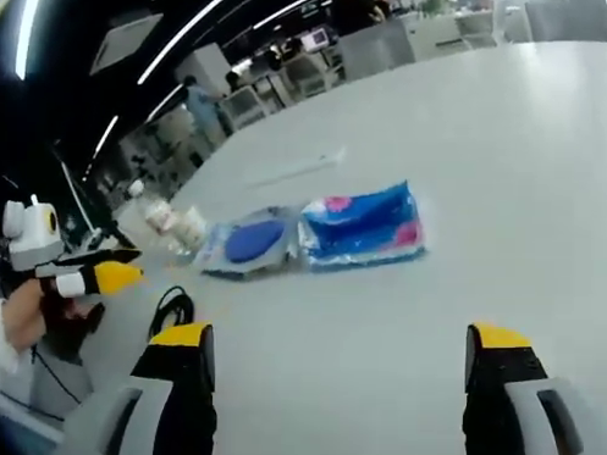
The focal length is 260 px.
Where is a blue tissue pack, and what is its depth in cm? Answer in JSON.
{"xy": [375, 228], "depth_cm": 27.5}
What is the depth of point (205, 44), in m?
4.075
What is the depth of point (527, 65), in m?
0.440
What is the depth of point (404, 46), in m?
1.192
